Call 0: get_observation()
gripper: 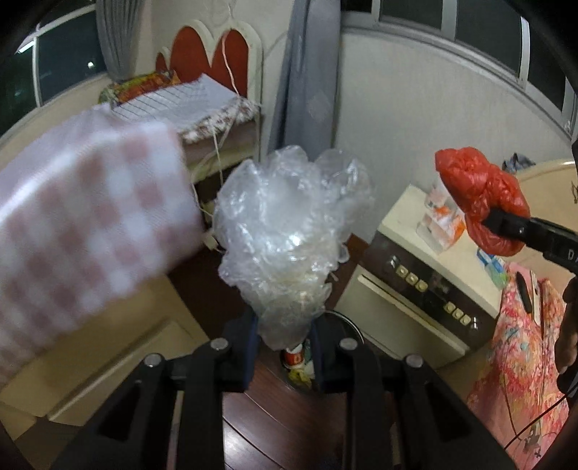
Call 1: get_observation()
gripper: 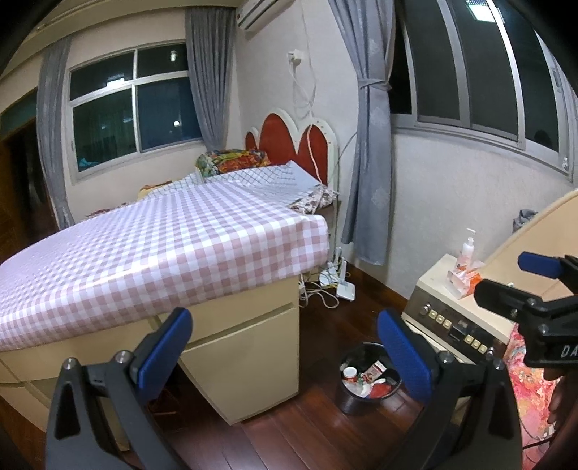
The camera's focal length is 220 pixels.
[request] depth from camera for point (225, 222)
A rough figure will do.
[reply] approximately 384mm
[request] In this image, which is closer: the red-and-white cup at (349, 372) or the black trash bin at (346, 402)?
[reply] the black trash bin
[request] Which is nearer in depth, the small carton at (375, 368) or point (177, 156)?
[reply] the small carton at (375, 368)
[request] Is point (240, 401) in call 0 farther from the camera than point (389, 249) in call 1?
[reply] no
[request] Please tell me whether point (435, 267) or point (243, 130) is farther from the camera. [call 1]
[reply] point (243, 130)
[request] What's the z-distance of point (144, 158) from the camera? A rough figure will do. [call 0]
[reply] approximately 97mm
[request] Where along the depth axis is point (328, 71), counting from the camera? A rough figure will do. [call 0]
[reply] approximately 500mm
